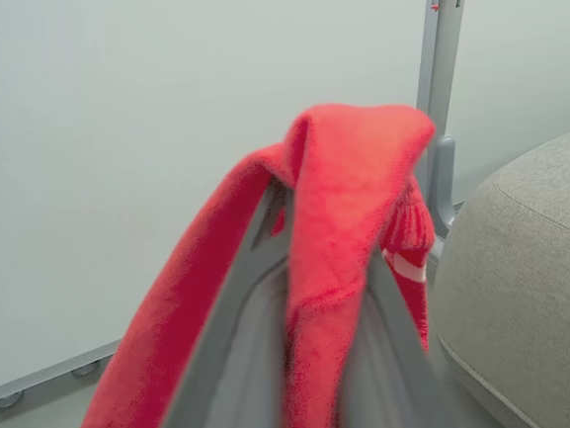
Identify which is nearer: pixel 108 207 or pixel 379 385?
pixel 379 385

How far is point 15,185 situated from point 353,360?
0.52 m

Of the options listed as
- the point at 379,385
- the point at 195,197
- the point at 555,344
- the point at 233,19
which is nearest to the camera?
the point at 379,385

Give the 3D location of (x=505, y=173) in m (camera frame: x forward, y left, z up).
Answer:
(0.542, -0.251, 0.046)

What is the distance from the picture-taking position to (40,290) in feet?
1.90

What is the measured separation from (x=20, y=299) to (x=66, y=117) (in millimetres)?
225

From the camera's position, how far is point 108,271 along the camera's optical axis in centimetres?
61.2

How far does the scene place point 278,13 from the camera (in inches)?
21.99

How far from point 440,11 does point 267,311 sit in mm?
741

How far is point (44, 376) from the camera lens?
0.64 metres

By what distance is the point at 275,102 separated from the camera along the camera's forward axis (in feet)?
2.03

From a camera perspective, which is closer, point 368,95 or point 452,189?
point 368,95

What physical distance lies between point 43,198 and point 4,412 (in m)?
0.33

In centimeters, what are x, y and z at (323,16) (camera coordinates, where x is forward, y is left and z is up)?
(59.3, -5.0, 25.3)

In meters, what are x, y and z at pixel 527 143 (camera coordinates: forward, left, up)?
(0.965, -0.497, 0.143)

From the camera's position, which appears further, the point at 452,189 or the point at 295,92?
the point at 452,189

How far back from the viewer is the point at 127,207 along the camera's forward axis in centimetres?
58.3

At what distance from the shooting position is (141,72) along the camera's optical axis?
1.680ft

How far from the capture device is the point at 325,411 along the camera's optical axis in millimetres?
71

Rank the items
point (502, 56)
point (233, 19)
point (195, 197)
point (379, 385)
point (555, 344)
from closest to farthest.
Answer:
point (379, 385)
point (555, 344)
point (233, 19)
point (195, 197)
point (502, 56)

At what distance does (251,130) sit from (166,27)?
173 mm

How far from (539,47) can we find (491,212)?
0.51m

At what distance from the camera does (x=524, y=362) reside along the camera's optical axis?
1.626 feet
